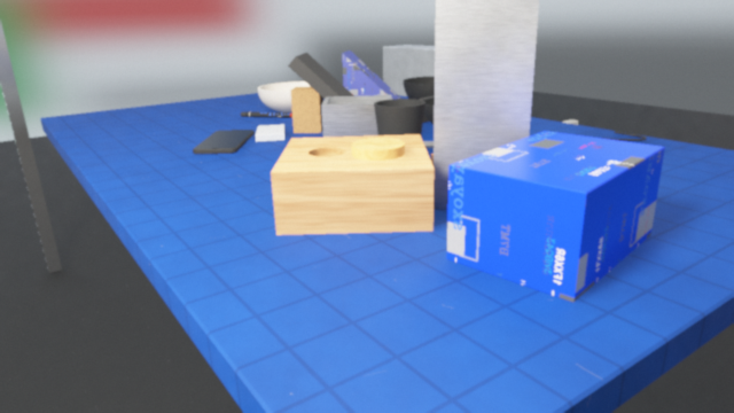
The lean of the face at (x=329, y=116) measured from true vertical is 0 degrees.
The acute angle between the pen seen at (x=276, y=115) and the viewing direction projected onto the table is 74 degrees.
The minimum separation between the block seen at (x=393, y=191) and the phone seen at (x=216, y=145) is 22.0 centimeters.
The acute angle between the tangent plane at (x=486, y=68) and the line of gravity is 0 degrees.
